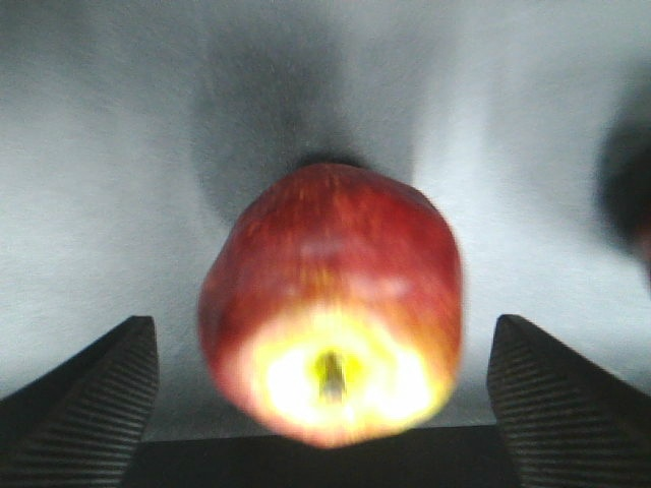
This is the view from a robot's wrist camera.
which nearer point x=492, y=430 vs point x=109, y=119: point x=109, y=119
shallower of point x=174, y=349 and point x=37, y=64: point x=37, y=64
point x=416, y=172 depth from viewpoint: 7.1 inches
